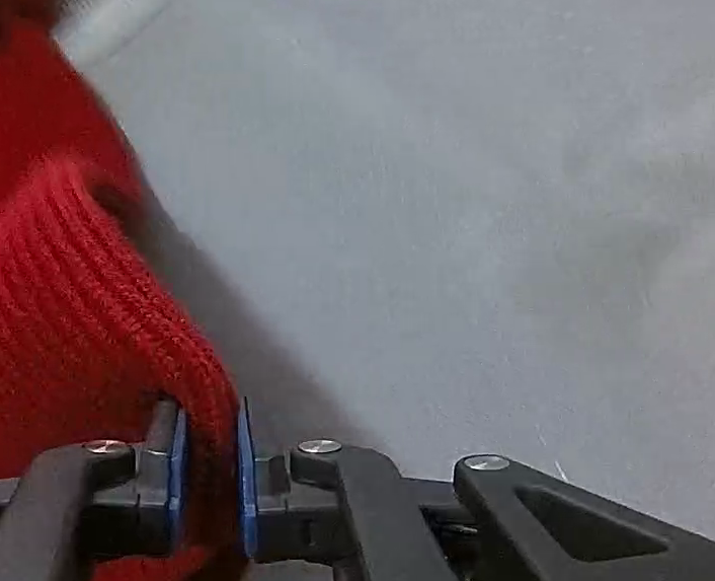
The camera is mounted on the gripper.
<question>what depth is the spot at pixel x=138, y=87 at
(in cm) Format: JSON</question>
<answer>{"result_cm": 32.2}</answer>
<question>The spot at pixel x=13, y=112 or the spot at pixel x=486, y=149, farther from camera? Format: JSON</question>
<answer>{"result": "spot at pixel x=13, y=112"}</answer>
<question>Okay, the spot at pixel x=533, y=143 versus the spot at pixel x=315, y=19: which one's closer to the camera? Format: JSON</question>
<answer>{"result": "spot at pixel x=533, y=143"}</answer>
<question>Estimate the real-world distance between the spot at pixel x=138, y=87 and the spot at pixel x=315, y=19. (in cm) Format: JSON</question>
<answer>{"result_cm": 8.6}</answer>
